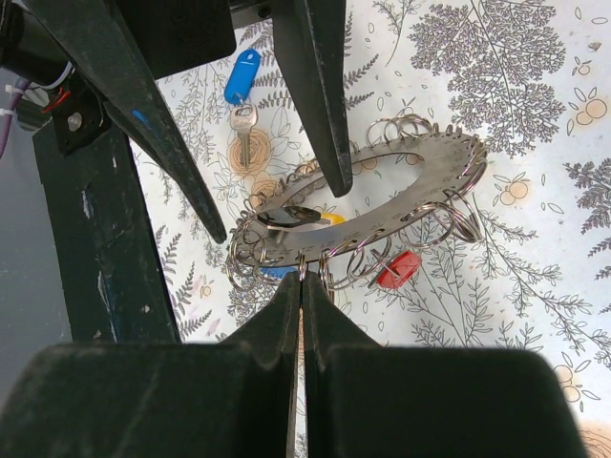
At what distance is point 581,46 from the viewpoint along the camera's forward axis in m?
0.216

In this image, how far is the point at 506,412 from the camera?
3.0cm

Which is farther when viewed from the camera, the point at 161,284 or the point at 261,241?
the point at 161,284

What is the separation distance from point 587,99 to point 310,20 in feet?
0.618

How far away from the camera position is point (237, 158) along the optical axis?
0.304m

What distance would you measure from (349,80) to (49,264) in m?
0.350

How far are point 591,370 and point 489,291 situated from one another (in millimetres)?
63

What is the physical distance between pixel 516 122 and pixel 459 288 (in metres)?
0.106

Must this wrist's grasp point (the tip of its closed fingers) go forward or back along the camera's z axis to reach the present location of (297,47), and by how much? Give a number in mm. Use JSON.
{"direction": "back", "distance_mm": 26}

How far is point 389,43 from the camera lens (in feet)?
0.866

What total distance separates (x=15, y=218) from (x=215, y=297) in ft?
0.951

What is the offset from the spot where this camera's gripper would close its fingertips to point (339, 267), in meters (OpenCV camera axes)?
(0.025, 0.005, 0.110)

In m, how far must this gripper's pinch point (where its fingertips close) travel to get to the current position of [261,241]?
0.038

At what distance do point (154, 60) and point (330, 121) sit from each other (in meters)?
0.078

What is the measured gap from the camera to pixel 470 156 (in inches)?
6.66

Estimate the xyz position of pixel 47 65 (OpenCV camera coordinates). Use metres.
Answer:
(-0.259, -0.168, 0.371)

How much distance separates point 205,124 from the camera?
321 millimetres

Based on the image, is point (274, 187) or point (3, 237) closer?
point (274, 187)

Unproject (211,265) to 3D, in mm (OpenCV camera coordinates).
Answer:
(-76, 26, 302)

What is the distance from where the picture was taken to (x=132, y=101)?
10.6cm

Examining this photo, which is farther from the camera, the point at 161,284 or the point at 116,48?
the point at 161,284

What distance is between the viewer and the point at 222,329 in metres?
0.291

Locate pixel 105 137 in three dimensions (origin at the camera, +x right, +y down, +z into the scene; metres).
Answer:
(-0.202, -0.096, 0.376)

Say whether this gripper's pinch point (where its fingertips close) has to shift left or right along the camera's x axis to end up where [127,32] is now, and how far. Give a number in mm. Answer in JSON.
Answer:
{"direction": "left", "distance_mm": 47}

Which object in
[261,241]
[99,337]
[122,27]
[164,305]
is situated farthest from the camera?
[99,337]

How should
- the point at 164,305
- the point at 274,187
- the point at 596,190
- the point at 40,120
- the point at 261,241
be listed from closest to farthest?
the point at 261,241, the point at 596,190, the point at 274,187, the point at 164,305, the point at 40,120

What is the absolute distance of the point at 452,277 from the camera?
23.0 cm
